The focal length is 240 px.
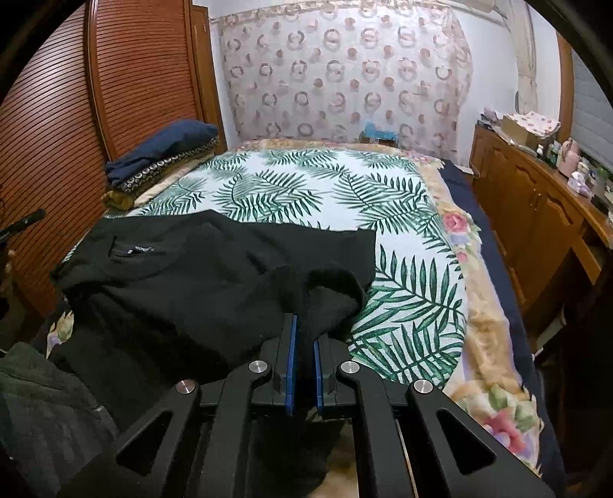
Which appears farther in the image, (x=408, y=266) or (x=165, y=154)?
(x=165, y=154)

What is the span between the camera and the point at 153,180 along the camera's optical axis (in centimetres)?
41.1

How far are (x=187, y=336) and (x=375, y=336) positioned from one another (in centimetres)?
13.2

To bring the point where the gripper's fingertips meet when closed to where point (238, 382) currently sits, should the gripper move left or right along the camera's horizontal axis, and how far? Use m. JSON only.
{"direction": "left", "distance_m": 0.023}

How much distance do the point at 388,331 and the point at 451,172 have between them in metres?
1.310

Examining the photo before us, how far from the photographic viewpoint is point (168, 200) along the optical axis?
389mm

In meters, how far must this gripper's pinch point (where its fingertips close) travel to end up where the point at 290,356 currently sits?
0.048

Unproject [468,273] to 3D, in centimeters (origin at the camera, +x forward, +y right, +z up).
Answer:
(55.8, 45.8, -3.5)

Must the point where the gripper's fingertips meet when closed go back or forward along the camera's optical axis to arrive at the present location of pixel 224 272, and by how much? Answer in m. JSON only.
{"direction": "forward", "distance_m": 0.045}

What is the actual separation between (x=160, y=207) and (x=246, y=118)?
213.7 centimetres

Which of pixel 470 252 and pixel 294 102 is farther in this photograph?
pixel 294 102

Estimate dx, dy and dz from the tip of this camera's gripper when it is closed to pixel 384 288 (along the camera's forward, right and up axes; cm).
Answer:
(6.5, 6.5, 1.3)

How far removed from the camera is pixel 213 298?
6.20 inches

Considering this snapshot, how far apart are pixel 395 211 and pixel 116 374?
0.344 meters

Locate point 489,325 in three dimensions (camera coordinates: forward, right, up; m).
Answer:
(0.412, 0.422, -0.148)

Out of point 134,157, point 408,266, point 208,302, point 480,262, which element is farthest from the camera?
point 480,262

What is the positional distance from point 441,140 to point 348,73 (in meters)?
0.977

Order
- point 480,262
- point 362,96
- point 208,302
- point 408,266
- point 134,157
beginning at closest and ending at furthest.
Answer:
point 208,302 → point 408,266 → point 134,157 → point 480,262 → point 362,96

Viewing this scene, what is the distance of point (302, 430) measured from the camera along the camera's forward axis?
9.8cm

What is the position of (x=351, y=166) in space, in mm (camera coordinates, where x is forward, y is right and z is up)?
(417, 85, 179)

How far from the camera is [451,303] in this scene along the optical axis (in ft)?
0.580

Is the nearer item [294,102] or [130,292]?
[130,292]

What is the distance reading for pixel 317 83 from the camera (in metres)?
1.630

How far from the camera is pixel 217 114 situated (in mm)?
1919

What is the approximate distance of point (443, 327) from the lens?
0.162m

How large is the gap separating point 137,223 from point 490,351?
704 millimetres

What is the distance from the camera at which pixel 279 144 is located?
4.599 ft
